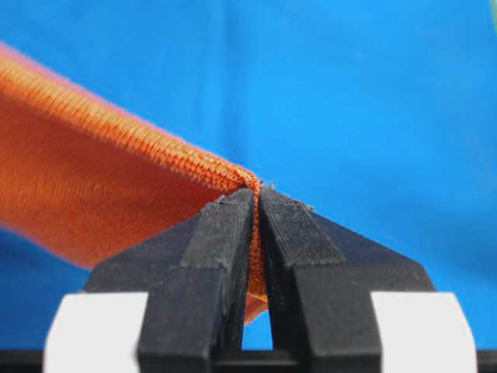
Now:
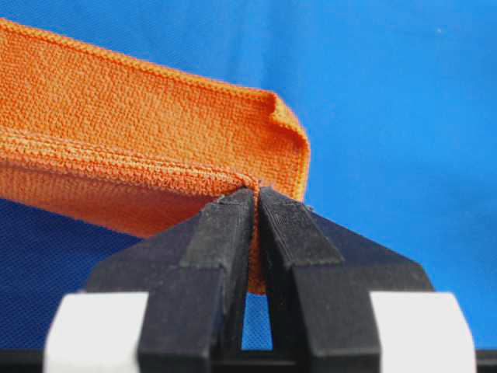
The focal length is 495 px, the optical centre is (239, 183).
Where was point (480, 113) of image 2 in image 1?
[398, 118]
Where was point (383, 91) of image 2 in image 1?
[317, 108]
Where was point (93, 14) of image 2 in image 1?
[93, 74]
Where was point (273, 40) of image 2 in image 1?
[230, 78]
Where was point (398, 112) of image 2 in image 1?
[330, 123]
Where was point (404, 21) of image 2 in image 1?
[333, 51]
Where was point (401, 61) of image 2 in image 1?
[332, 83]
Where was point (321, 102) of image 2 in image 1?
[268, 122]
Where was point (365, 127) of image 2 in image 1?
[304, 138]
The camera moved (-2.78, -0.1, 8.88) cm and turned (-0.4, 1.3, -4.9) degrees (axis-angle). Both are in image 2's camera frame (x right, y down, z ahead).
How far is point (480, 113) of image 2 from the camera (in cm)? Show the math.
In image 1: (398, 118)
Lens distortion: small
Corrected for the turn = (398, 118) rotated by (0.4, -1.3, 4.9) degrees = (391, 128)
Shift in x = 391 - 480 = -89 px
Pixels from centre = 391 - 239 = 152 px
Depth = (focal length * move right - pixels from centre * move ahead) / shift = (495 * (-2.78) - 152 * 8.88) / (-89) = (-1376.1 - 1349.76) / (-89) = -2725.86 / (-89) = 30.6 cm
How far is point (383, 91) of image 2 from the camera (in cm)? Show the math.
In image 1: (317, 108)
Lens distortion: small
Corrected for the turn = (317, 108) rotated by (0.4, -1.3, 4.9) degrees = (312, 111)
Shift in x = 312 - 383 = -71 px
Pixels from centre = 312 - 239 = 73 px
Depth = (focal length * move right - pixels from centre * move ahead) / shift = (495 * (-2.78) - 73 * 8.88) / (-71) = (-1376.1 - 648.24) / (-71) = -2024.34 / (-71) = 28.5 cm
